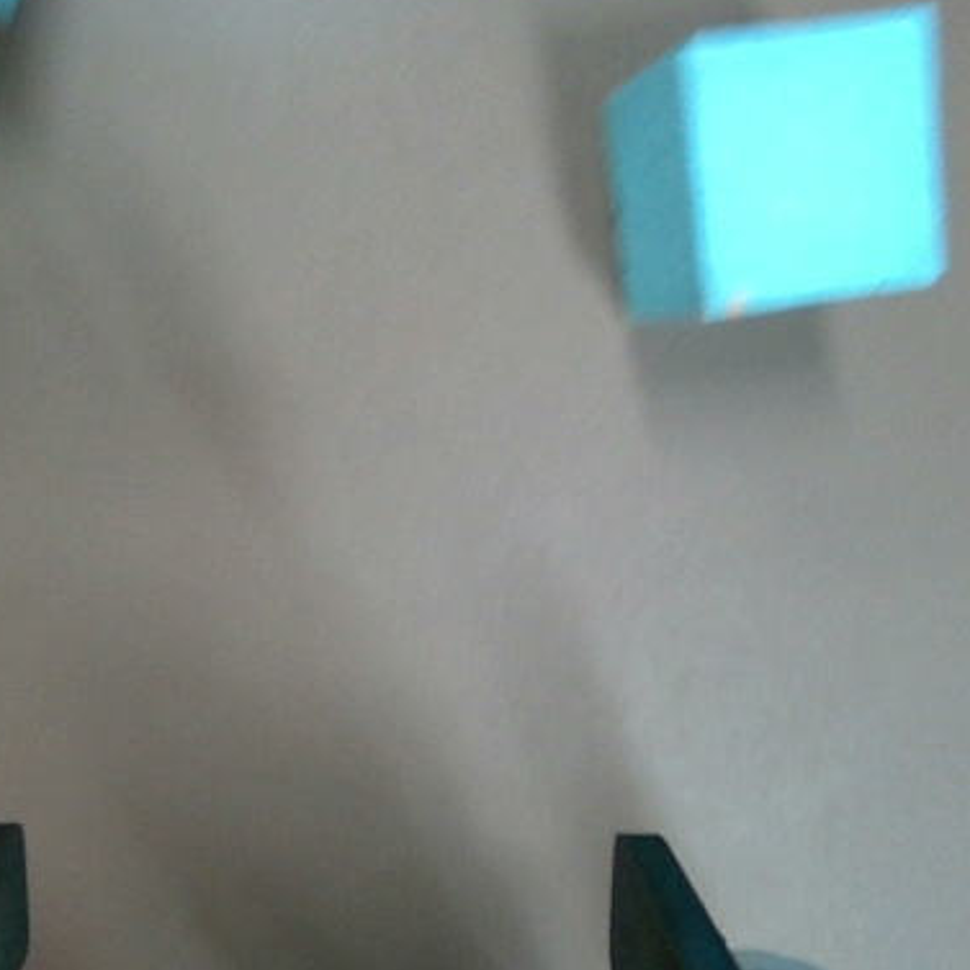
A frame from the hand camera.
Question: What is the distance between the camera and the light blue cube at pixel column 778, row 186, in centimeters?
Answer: 23.0 cm

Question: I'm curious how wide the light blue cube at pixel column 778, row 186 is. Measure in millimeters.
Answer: 81 mm

